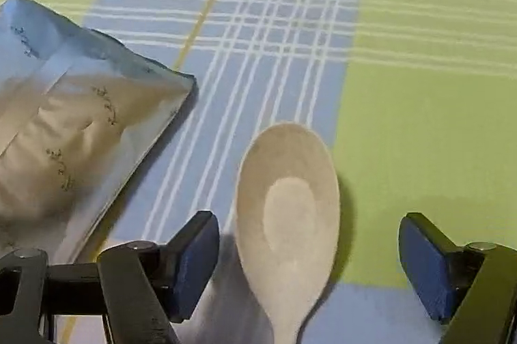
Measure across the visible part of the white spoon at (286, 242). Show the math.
True size: about 3.2 cm
Opposite edges: (235, 242), (338, 242)
Apparent size = 338 - 235 = 103 px
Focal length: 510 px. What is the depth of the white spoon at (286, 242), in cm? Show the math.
Distance from the camera = focal length * true size / apparent size = 510 * 3.2 / 103 = 15.8 cm
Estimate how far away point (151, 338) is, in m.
0.062
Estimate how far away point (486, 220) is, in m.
0.170
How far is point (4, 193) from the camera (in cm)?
14.1
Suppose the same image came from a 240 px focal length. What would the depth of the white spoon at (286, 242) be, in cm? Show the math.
Distance from the camera = focal length * true size / apparent size = 240 * 3.2 / 103 = 7.5 cm
